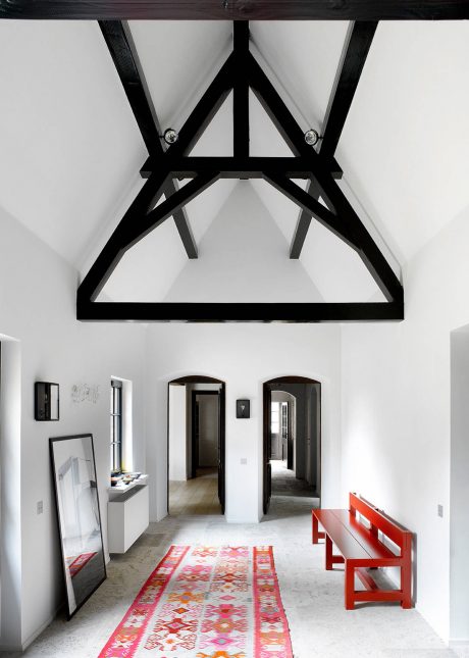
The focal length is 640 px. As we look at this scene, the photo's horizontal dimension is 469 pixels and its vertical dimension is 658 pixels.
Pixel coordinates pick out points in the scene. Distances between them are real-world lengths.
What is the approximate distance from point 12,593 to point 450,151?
4.23m

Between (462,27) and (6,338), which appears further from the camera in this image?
(6,338)

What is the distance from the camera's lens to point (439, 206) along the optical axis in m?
4.66

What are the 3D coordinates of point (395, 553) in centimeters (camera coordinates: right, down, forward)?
(152, 212, 604)

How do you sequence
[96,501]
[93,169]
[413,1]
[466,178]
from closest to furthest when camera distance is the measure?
[413,1] → [466,178] → [93,169] → [96,501]

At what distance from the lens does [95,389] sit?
677cm

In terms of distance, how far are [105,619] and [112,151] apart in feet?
12.5

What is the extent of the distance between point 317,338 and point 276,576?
13.1ft

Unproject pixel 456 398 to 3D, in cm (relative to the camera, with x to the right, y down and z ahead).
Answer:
(166, 52, 478)

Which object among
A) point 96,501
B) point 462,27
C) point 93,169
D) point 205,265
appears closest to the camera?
point 462,27

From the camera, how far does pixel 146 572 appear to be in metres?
6.69

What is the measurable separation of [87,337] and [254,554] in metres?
3.21

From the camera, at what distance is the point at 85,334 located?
638 centimetres

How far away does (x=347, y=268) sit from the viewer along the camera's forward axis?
295 inches

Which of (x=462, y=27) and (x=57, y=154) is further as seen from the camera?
(x=57, y=154)

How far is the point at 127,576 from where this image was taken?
6555mm

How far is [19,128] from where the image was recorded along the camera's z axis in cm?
387

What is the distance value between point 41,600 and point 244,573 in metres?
2.31

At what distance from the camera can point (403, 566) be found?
5520 mm

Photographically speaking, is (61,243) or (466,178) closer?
(466,178)

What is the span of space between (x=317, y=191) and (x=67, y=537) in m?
3.83

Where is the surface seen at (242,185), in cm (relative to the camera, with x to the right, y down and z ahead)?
(11, -203, 902)

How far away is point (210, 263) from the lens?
9195 millimetres
